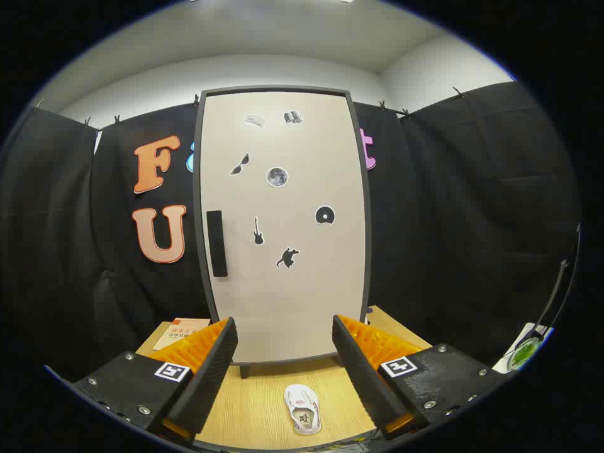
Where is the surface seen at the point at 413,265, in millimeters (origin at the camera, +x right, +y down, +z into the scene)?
(715, 269, 1154)

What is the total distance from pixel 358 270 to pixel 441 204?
92.2 centimetres

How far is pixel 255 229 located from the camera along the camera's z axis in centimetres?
39.1

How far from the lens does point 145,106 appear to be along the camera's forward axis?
2.437 ft

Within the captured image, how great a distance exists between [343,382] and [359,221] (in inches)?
21.33

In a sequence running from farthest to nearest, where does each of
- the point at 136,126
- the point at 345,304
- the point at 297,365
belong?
the point at 136,126
the point at 297,365
the point at 345,304

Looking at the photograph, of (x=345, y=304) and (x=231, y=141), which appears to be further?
(x=345, y=304)

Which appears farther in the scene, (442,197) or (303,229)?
(442,197)

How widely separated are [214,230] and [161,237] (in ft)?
2.193

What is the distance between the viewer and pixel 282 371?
1.639 ft

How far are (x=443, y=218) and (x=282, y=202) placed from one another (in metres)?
1.043

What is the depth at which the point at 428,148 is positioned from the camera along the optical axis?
3.328 ft

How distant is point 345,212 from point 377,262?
819mm

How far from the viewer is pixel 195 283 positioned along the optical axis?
0.840m

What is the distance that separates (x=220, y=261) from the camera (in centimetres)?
35.4

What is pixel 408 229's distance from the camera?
1142 mm

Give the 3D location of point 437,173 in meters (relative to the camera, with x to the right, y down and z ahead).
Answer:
(0.812, -0.361, 0.996)

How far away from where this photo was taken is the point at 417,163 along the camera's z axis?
1105mm

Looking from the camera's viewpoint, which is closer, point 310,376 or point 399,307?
point 310,376

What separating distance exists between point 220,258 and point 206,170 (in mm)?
202

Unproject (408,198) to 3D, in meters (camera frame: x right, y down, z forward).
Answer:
(0.653, -0.200, 1.139)

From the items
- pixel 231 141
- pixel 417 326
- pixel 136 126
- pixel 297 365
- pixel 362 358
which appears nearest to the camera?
pixel 362 358

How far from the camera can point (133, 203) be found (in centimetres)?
75.9
